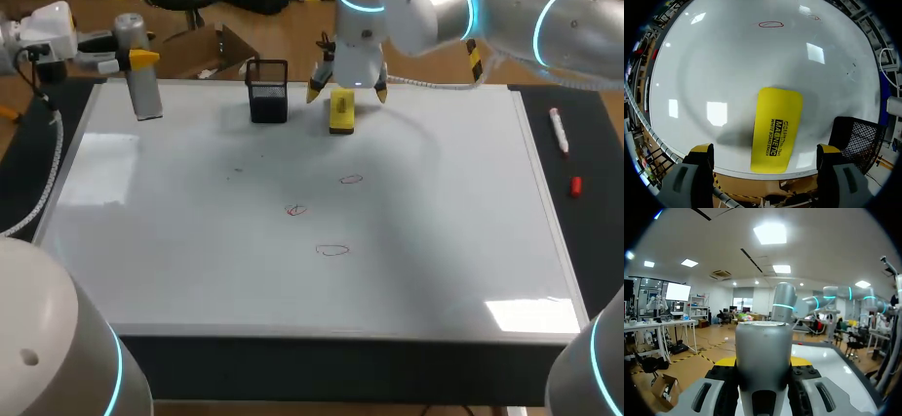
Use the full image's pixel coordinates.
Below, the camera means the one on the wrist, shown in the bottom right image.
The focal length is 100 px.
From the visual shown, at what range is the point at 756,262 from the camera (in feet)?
9.432

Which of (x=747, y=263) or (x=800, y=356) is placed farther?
(x=747, y=263)

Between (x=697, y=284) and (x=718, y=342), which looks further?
(x=697, y=284)

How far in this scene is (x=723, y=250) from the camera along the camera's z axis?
6.799 feet

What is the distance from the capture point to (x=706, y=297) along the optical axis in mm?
4529

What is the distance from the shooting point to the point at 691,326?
11.831 ft

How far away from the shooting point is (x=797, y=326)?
1965 millimetres

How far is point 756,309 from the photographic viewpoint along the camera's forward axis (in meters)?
5.706

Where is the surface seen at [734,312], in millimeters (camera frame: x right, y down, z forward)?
(-1767, 19, 5725)

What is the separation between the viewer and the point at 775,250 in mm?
2123

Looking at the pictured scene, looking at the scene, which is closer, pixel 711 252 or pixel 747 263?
pixel 711 252

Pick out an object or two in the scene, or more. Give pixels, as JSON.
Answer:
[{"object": "inspection probe", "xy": [763, 340]}]

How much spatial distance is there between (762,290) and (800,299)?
208.80 inches

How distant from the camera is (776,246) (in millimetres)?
1914

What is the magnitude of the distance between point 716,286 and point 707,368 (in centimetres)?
506.1

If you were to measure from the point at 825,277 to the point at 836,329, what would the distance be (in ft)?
7.394

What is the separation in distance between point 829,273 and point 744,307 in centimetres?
491.2

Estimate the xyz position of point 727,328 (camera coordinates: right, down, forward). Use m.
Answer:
(-1.754, 0.802, 4.392)
